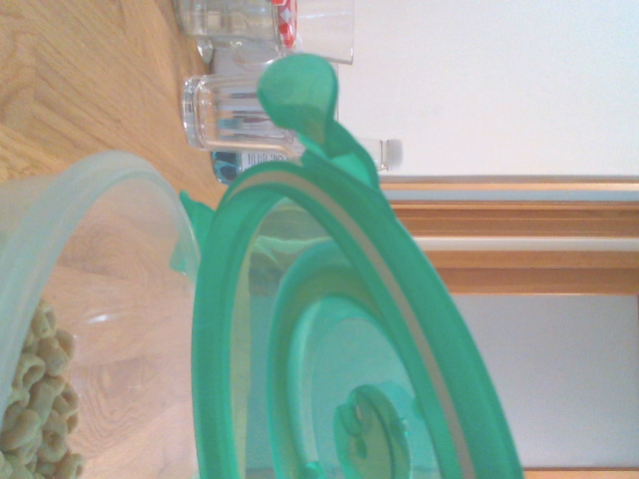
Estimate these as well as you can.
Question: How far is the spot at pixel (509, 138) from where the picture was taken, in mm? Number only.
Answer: 1026

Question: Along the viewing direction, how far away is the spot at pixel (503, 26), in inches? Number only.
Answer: 31.5

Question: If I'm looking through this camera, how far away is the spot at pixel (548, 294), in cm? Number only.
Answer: 227.8

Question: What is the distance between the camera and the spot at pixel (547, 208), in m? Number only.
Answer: 2.116

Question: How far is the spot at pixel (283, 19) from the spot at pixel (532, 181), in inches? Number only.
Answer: 32.3

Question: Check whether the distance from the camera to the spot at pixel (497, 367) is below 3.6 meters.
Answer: yes

